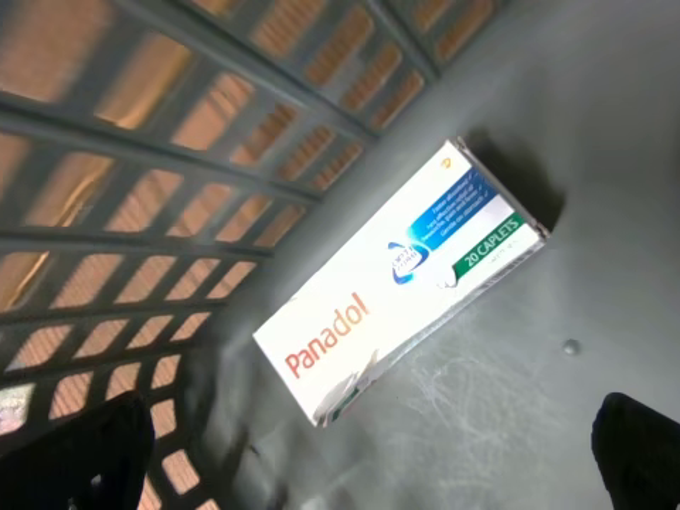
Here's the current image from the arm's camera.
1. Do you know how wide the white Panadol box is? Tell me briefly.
In reality, the white Panadol box is 4.9 cm wide.
